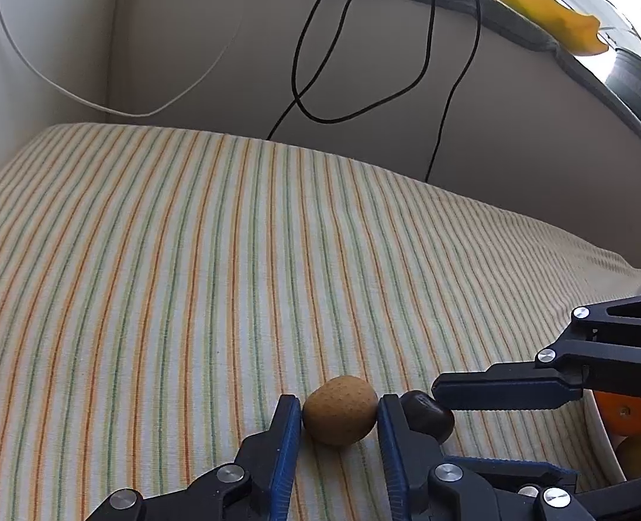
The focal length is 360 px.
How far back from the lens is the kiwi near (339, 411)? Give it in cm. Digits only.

10.9

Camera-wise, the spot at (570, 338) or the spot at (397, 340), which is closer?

spot at (570, 338)

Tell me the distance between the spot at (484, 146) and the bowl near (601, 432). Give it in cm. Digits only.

38.2

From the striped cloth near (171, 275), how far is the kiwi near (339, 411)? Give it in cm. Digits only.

9.2

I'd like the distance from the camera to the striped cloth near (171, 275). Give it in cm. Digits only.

14.9

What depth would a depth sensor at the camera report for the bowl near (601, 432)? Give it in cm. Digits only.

11.9

